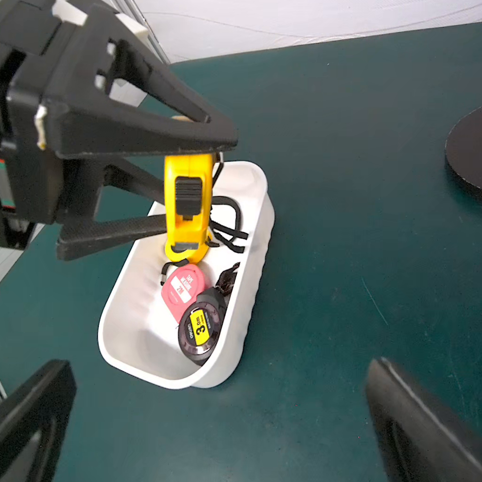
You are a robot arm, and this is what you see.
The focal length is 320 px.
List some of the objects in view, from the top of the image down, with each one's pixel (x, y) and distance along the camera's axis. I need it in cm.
- pink tape measure: [181, 288]; 38.8 cm
- white plastic bin: [137, 333]; 38.6 cm

